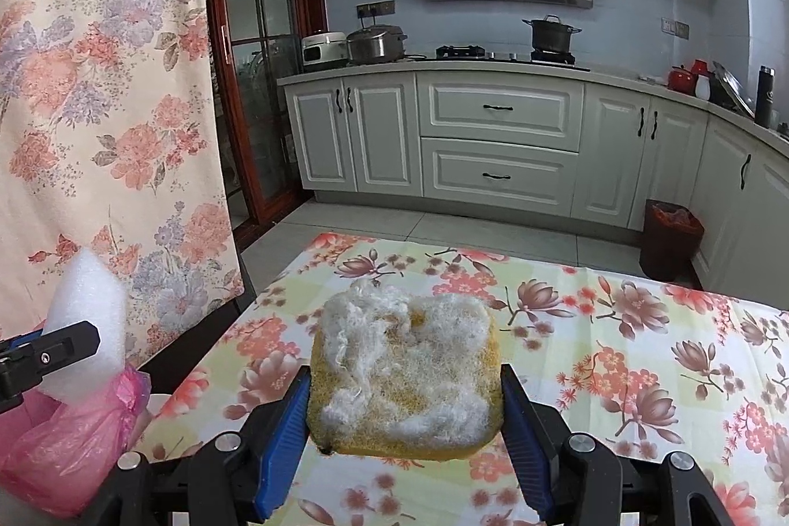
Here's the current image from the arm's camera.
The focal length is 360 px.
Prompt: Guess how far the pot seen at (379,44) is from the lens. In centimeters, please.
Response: I'd estimate 146.4 cm.

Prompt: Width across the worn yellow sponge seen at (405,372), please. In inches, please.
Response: Probably around 2.2 in.

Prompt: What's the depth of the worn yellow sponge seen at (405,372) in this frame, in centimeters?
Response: 9.7 cm, roughly.

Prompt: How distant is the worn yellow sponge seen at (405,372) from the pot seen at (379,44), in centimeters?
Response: I get 183.9 cm.

